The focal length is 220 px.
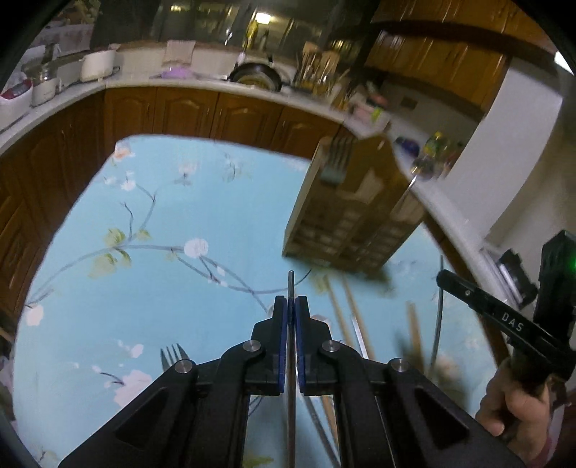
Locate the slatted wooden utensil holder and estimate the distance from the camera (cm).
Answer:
(353, 223), 27.8 cm

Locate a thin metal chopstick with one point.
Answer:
(291, 283)

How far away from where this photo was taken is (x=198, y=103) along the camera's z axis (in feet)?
3.141

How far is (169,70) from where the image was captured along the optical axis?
1.014m

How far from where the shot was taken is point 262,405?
178mm

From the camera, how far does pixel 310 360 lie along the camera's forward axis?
0.238 feet

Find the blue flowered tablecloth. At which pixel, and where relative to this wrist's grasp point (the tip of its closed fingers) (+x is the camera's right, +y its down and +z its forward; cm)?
(162, 288), offset (-14.3, 1.4, 9.3)

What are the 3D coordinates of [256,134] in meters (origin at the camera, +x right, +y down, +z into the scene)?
(-0.186, -0.625, 1.163)

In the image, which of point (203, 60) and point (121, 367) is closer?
point (121, 367)

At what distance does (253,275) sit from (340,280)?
0.129 meters

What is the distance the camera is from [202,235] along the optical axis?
0.295m

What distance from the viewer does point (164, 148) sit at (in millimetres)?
406

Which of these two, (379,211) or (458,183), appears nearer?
(379,211)

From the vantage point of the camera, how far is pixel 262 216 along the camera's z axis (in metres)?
0.366

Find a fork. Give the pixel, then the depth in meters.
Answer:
(337, 158), 0.230 meters

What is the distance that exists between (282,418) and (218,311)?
0.133m

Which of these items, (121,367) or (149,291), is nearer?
(121,367)

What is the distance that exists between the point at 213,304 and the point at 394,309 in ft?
0.878

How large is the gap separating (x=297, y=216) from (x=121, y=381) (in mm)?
273

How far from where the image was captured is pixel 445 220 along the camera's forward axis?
52.2cm

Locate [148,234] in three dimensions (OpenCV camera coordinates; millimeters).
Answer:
(-189, -14, 262)
